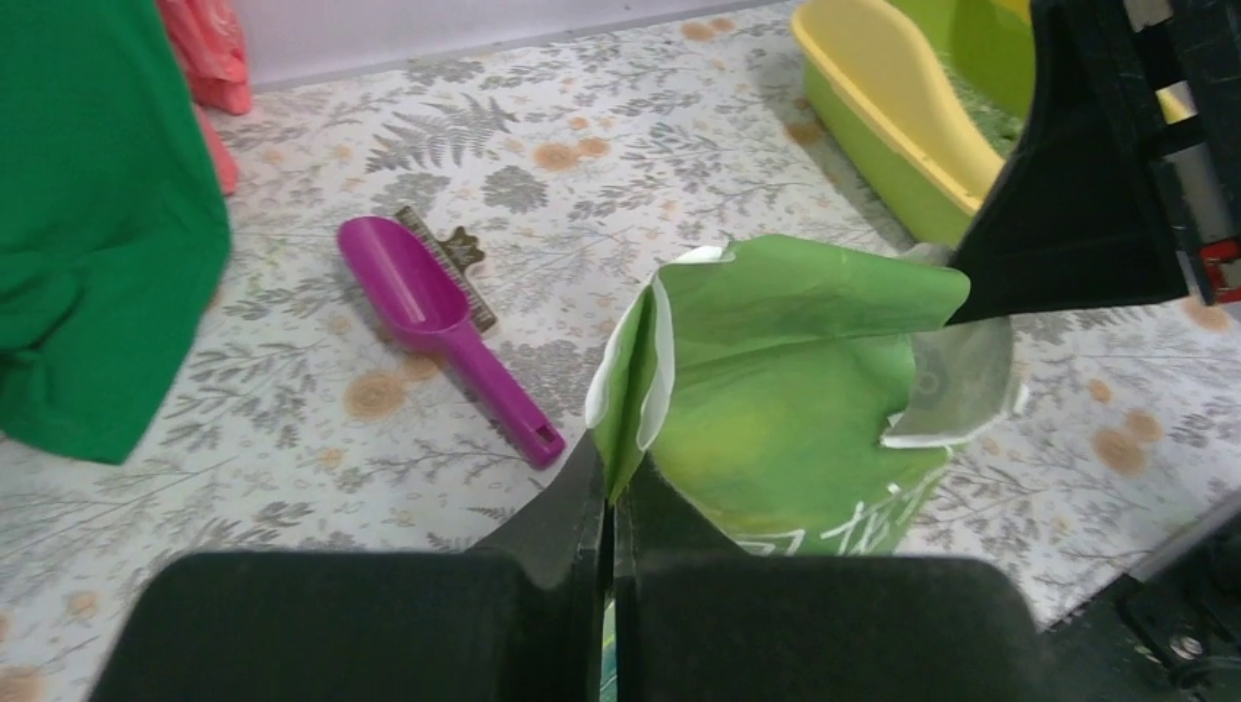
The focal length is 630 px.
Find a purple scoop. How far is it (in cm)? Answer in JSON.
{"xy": [416, 296], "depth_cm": 44.3}
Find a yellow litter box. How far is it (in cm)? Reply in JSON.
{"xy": [877, 43], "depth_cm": 54.4}
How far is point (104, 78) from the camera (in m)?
0.408
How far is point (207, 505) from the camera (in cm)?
38.3
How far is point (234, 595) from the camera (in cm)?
3.2
